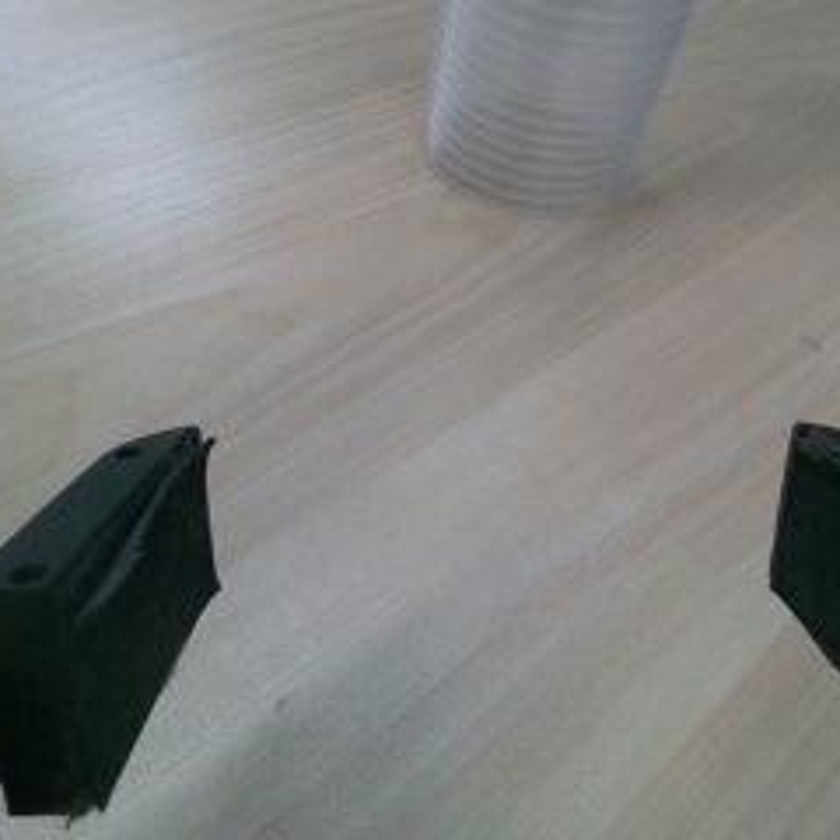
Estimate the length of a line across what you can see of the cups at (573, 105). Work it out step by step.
Actual span ≈ 6.8 cm
Endpoints: (428, 105), (652, 105)
Span in pixels = 652 − 428 = 224 px
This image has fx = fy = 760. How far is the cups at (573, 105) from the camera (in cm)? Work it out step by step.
Depth = focal length × actual span / span in pixels = 760 × 6.8 / 224 = 23.1 cm
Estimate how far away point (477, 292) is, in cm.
21.5
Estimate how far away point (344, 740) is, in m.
0.138
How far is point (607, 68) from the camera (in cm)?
20.7
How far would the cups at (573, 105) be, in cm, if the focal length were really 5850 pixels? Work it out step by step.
Depth = focal length × actual span / span in pixels = 5850 × 6.8 / 224 = 177.6 cm
